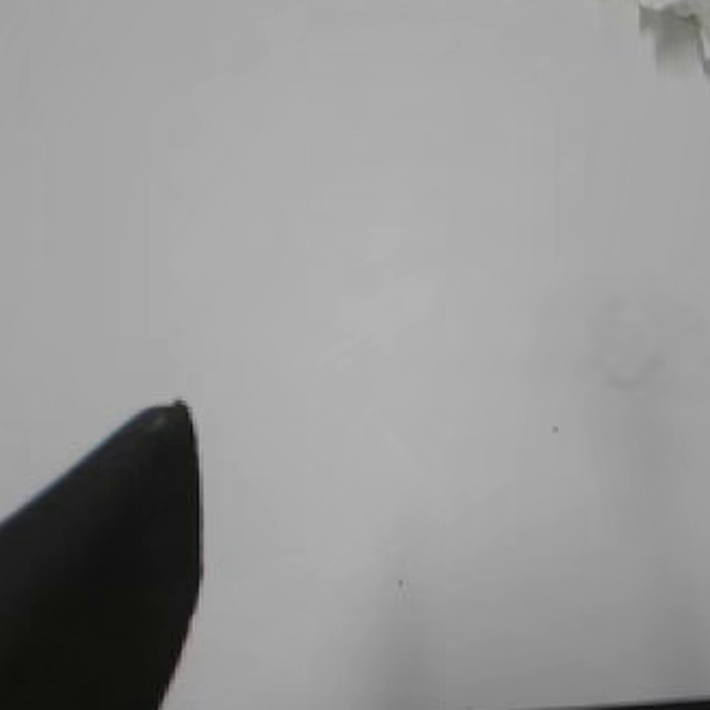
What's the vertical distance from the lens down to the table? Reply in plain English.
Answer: The camera is at 31.7 centimeters.
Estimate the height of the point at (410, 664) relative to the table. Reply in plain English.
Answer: It's 0.0 centimeters up.
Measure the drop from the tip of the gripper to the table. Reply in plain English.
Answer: The drop is 19.3 centimeters.
